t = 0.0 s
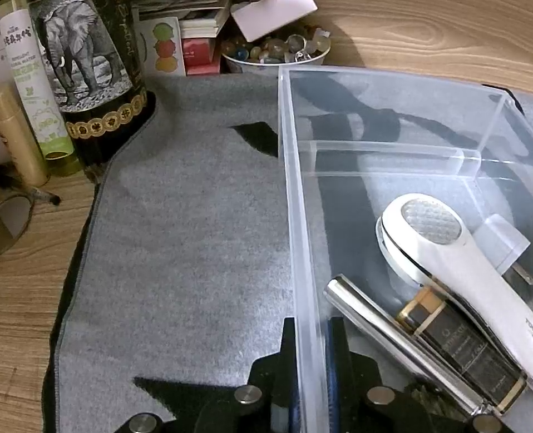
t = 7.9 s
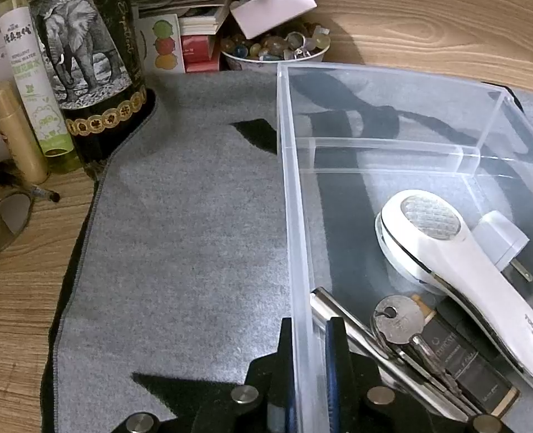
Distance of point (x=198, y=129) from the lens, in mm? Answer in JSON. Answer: {"value_mm": 270}
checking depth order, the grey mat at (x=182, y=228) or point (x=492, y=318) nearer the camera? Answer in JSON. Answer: {"value": "point (x=492, y=318)"}
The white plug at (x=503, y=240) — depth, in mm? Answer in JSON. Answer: {"value_mm": 149}
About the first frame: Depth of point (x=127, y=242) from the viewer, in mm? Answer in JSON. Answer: {"value_mm": 207}
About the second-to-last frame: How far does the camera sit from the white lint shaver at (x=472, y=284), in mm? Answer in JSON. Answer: {"value_mm": 143}
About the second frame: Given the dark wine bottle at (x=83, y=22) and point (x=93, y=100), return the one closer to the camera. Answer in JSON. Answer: {"value": "dark wine bottle at (x=83, y=22)"}
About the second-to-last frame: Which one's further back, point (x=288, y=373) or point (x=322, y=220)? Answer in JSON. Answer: {"value": "point (x=322, y=220)"}
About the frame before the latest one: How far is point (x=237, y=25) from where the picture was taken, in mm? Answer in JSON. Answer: {"value_mm": 276}
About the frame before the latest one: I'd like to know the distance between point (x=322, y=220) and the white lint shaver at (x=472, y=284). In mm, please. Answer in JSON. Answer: {"value_mm": 99}
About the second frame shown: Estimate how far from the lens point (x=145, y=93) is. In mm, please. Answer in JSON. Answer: {"value_mm": 238}
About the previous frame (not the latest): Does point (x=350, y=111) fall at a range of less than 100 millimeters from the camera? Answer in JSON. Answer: {"value": false}
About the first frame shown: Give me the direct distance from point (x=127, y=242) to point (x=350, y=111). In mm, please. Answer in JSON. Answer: {"value_mm": 166}
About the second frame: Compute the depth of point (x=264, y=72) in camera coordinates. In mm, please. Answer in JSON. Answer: {"value_mm": 287}
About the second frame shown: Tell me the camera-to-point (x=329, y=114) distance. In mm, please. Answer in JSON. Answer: {"value_mm": 214}
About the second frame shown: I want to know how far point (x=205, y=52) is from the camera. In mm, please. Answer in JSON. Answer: {"value_mm": 267}
